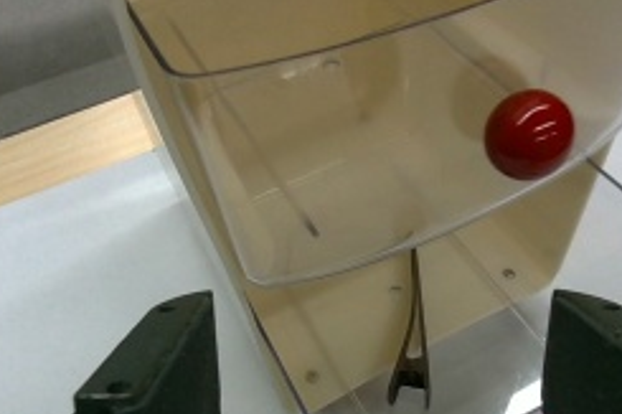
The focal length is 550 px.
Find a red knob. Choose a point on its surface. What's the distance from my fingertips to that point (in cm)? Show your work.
Where the fingertips would meet: pixel (384, 326), depth ~ 11.4 cm
Red knob: pixel (529, 120), depth ~ 10.6 cm
Ahead = object depth - fingertip depth = 10.6 - 11.4 = -0.8 cm
Right of the fingertips ~ 2.7 cm
Down from the fingertips ~ -4.0 cm
Distance = sqrt(ahead**2 + right**2 + down**2) = sqrt((-0.8)**2 + 2.7**2 + (-4.0)**2) = 4.9 cm
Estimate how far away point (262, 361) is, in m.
0.243
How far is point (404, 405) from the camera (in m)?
0.227
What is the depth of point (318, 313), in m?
0.233
